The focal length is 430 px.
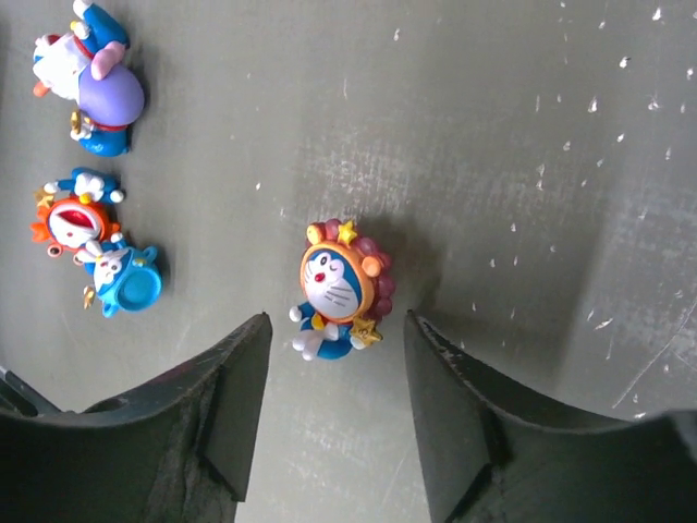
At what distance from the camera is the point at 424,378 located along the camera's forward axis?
11.8 centimetres

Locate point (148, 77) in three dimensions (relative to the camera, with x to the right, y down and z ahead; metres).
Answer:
(-0.094, -0.088, 0.199)

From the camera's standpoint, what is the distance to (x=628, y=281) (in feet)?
0.383

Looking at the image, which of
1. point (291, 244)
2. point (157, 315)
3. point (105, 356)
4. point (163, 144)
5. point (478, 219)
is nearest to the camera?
point (478, 219)

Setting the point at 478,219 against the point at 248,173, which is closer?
the point at 478,219

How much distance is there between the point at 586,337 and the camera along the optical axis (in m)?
0.125

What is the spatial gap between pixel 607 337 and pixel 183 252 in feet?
0.588

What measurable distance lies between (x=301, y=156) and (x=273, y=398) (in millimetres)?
108

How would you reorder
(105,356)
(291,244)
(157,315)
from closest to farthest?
(291,244) < (157,315) < (105,356)

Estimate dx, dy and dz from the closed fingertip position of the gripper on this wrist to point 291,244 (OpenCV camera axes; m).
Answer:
(-0.019, -0.028, 0.025)

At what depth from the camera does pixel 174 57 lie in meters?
0.189

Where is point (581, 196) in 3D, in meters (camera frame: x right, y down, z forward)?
(0.065, -0.019, 0.119)

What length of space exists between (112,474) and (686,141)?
13.8 centimetres

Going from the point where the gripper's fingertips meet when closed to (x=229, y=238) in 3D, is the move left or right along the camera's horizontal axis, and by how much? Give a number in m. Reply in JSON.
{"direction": "left", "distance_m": 0.049}

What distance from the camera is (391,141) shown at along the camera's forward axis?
0.145 m

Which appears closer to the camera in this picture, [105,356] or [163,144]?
[163,144]

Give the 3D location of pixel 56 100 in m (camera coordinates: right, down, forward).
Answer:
(-0.167, -0.094, 0.241)

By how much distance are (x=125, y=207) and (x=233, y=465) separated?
171 millimetres

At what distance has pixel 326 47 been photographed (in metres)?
0.151

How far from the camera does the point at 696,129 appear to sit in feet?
0.342

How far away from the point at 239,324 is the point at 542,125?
14.6cm

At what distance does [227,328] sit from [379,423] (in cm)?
8.4

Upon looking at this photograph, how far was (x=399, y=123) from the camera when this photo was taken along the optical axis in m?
0.142

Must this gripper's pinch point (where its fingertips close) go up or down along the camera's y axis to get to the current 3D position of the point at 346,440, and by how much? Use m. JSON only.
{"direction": "down", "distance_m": 0.053}

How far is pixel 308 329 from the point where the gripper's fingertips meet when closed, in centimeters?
1.1

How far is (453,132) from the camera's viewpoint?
0.439 ft
